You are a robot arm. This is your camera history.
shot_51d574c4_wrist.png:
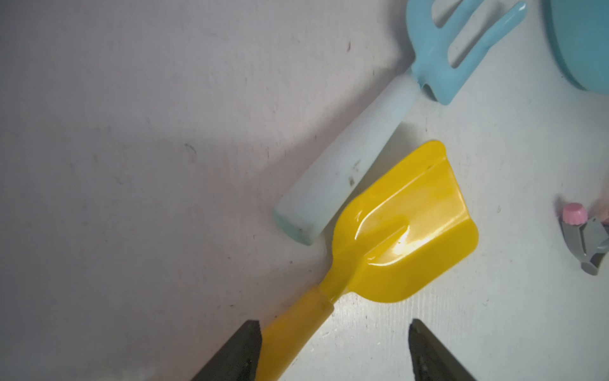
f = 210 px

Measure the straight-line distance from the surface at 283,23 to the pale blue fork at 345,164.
7.7 cm.
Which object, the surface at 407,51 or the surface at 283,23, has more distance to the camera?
The surface at 407,51.
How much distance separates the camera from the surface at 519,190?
18.8 cm.
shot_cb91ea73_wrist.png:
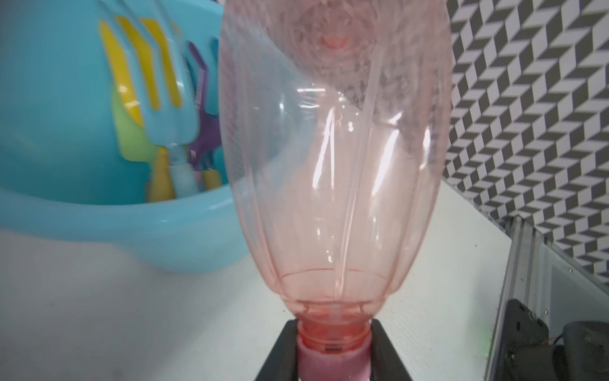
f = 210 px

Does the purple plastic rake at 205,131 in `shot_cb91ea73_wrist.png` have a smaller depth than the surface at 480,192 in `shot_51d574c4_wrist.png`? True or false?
False.
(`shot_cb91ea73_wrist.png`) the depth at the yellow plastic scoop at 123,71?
20.1 cm.
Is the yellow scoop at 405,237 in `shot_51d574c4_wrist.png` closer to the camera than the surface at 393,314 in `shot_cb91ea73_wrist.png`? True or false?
True.
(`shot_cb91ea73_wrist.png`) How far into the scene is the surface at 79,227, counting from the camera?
10.8 cm.
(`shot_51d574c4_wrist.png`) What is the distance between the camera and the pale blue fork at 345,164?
10.8 cm.
